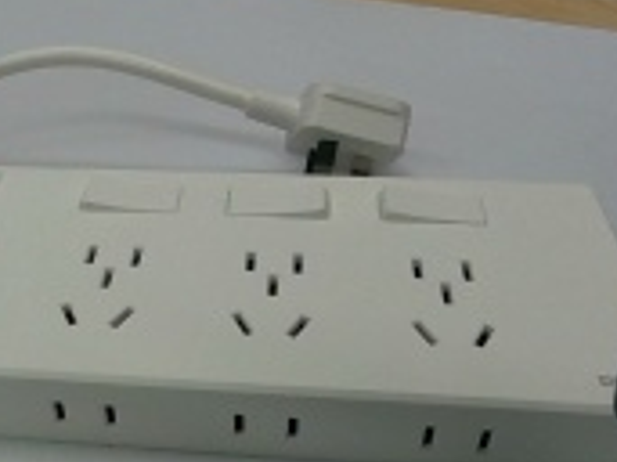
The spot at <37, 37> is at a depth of 370 millimetres.
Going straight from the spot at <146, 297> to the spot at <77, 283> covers 20 millimetres.
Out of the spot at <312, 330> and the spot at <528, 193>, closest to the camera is the spot at <312, 330>.
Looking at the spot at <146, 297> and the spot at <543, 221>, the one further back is the spot at <543, 221>.
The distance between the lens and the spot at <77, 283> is 202 millimetres.
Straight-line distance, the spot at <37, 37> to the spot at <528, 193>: 249 millimetres.
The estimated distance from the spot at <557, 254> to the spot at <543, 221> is 14 millimetres.
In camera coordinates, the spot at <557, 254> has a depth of 221 millimetres.
